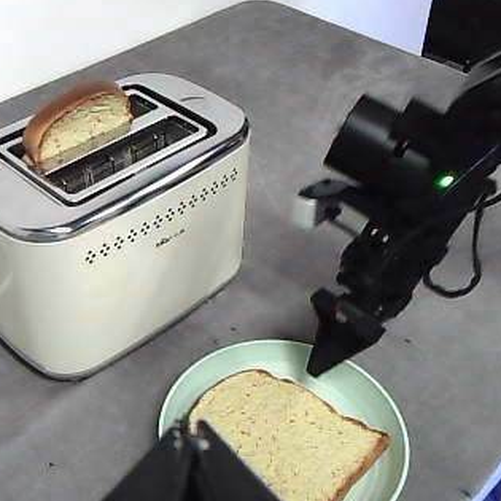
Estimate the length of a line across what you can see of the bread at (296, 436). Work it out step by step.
Real size ~ 13.8 cm
Edge pixels: (226, 378), (352, 482)
Apparent size = sqrt((352 - 226)**2 + (482 - 378)**2) = 163 px
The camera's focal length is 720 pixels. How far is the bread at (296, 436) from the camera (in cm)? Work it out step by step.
Distance = focal length * real size / apparent size = 720 * 13.8 / 163 = 61.0 cm
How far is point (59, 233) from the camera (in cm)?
52.0
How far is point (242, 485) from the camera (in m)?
0.102
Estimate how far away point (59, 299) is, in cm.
56.4
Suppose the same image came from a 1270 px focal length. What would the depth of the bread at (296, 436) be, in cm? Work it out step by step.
Distance = focal length * real size / apparent size = 1270 * 13.8 / 163 = 107.5 cm
